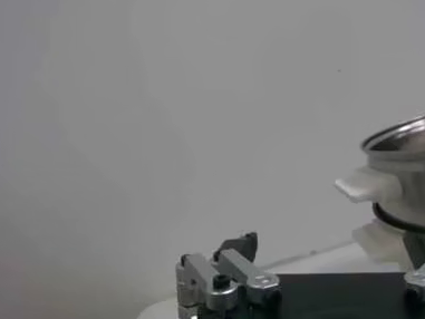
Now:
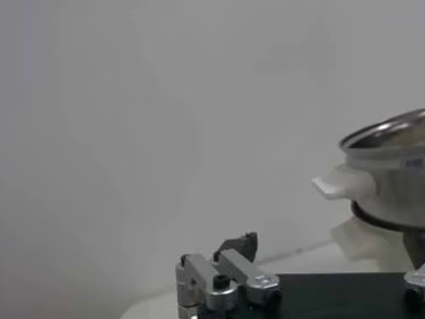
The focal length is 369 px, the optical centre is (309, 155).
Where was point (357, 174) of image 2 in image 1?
[382, 177]
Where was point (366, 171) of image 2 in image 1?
[391, 173]
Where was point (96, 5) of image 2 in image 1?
[120, 10]
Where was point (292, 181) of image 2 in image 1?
[310, 183]
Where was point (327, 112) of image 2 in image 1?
[345, 114]
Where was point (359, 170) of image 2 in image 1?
[384, 172]
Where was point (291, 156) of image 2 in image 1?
[309, 159]
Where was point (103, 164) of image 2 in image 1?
[125, 166]
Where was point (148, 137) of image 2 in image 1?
[169, 140]
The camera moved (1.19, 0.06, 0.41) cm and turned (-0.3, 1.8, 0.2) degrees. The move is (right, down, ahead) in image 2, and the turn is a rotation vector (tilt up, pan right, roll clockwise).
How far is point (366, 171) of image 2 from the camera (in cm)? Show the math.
Match in image 1: (391, 173)
Lens distortion: small
Corrected for the turn = (391, 173) rotated by (0.3, -1.8, -0.2) degrees = (379, 171)
Parallax in x = 379 - 366 = 13 px
Pixels from centre = 379 - 309 = 70 px
Depth = (focal length · move right - pixels from centre · move ahead) / parallax = (369 · 1.19 - 70 · 0.41) / 13 = (439.11 - 28.7) / 13 = 410.41 / 13 = 31.6 cm
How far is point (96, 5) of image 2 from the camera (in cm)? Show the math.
Match in image 1: (120, 10)
Lens distortion: small
Corrected for the turn = (120, 10) rotated by (0.3, -1.8, -0.2) degrees = (104, 6)
Parallax in x = 104 - 96 = 8 px, too small to triangulate
Depth ≈ 59.5 cm
